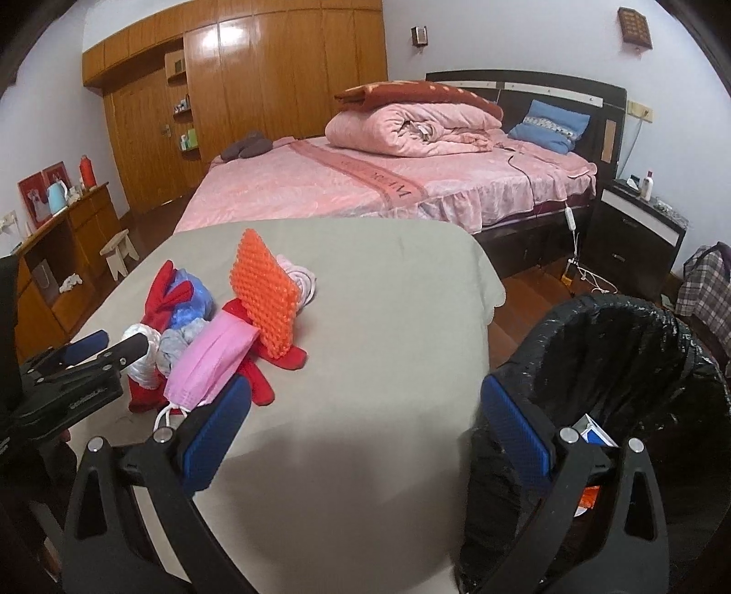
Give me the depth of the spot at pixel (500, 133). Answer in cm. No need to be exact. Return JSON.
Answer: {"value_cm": 143}
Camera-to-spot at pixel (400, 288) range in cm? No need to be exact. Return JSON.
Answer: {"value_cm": 29}
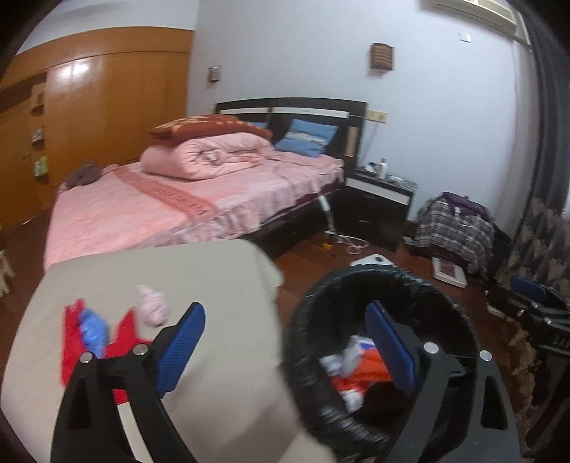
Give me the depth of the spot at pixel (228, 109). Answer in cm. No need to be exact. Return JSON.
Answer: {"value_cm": 222}
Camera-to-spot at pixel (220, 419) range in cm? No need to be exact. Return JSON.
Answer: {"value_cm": 17}
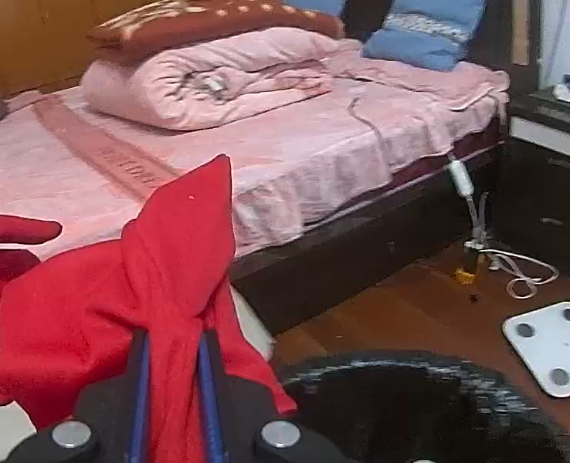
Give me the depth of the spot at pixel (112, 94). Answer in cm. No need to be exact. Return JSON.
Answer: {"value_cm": 129}
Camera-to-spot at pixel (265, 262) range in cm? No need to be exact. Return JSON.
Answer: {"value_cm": 106}
